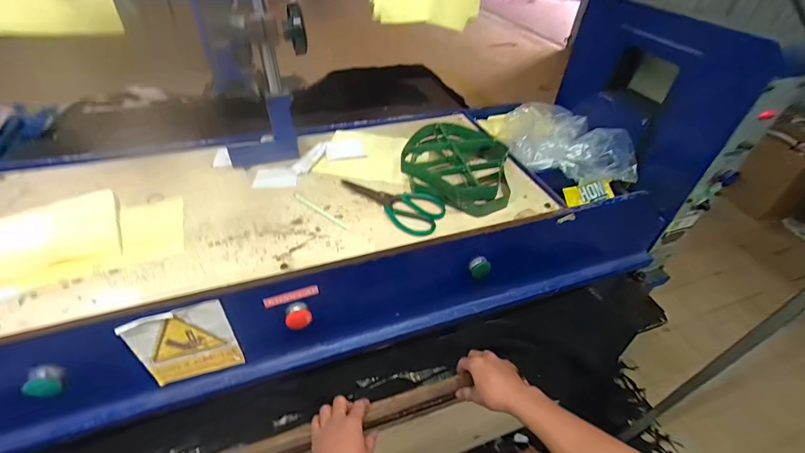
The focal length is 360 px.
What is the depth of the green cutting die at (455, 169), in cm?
71.4
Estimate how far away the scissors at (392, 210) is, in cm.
67.8
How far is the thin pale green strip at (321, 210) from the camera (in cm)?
65.8
